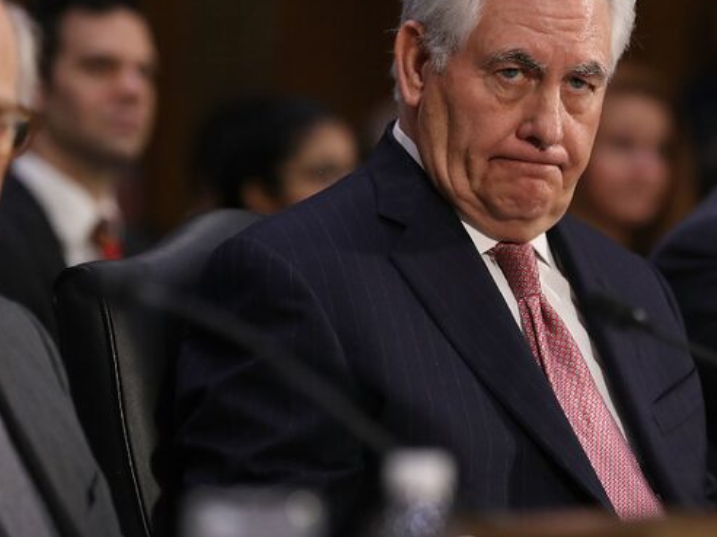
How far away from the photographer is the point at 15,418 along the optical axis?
17.4 ft

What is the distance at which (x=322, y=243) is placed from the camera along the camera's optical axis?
6.08 m

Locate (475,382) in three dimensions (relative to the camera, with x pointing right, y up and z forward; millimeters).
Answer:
(169, -164, 6026)

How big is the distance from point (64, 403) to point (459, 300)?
2.62ft

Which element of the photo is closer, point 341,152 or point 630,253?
point 630,253

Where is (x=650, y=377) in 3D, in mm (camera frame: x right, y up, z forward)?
(460, -172, 6579)

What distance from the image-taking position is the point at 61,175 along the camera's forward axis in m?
11.3

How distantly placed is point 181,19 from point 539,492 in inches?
375

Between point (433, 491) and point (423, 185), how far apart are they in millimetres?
2941

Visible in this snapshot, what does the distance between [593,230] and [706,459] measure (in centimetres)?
45

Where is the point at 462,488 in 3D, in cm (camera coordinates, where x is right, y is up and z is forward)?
(14, -30, 577)

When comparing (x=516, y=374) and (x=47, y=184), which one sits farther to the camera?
(x=47, y=184)

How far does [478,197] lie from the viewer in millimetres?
6438

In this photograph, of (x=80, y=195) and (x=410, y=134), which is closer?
(x=410, y=134)

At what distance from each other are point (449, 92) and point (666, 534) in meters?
3.11

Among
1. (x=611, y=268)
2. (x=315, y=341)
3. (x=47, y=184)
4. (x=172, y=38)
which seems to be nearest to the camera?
(x=315, y=341)

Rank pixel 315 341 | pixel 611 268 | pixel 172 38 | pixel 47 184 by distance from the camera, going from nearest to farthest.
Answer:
1. pixel 315 341
2. pixel 611 268
3. pixel 47 184
4. pixel 172 38

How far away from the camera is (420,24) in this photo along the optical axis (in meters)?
6.53

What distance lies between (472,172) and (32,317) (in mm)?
849

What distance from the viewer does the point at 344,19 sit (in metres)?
15.5

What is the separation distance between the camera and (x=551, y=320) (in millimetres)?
6406

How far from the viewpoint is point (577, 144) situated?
6.52m

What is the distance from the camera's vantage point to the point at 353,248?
613 cm
